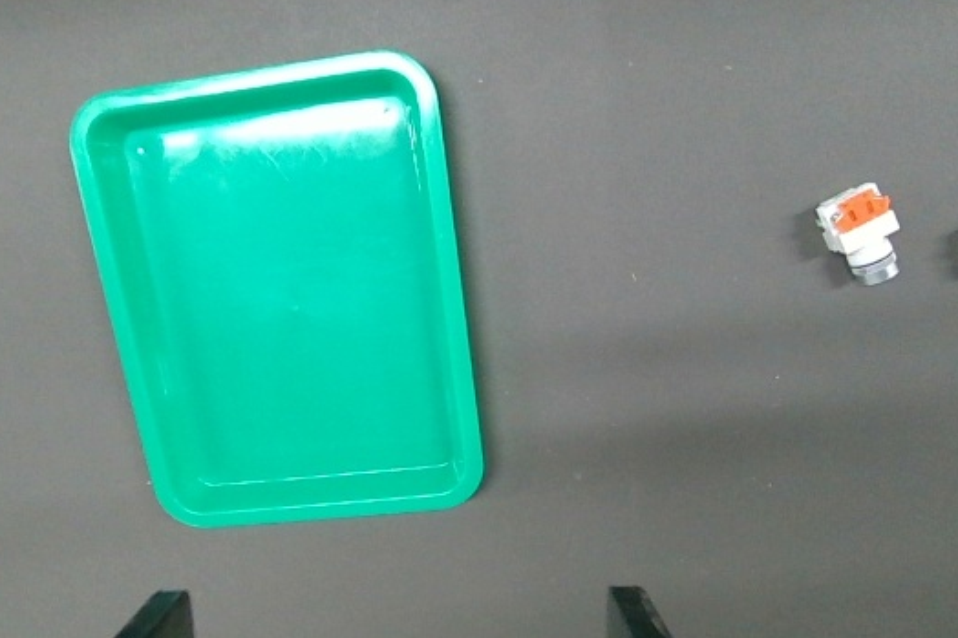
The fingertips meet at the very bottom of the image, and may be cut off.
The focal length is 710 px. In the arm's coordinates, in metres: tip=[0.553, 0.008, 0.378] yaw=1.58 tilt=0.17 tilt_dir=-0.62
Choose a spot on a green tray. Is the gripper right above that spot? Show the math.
Green tray: pixel (269, 218)
Spot straight below the gripper: (485, 336)
Offset right in the image: about -0.159 m
Offset up in the image: about 0.091 m
Image right, in the arm's axes = (cos(yaw), sin(yaw)) = (cos(1.58), sin(1.58)) = (-0.009, 1.000)
Image up, in the arm's axes = (-sin(yaw), cos(yaw)) = (-1.000, -0.009)
Move = offset right * image right + offset up * image up = -0.159 * (-0.009, 1.000) + 0.091 * (-1.000, -0.009) = (-0.090, -0.160) m
New position = tip + move = (0.553, 0.008) + (-0.090, -0.160) = (0.463, -0.152) m
Length of the move = sqrt((-0.090)^2 + (-0.160)^2) = 0.184 m
Lined up (within 0.02 m)? 0.184 >= 0.02, so no
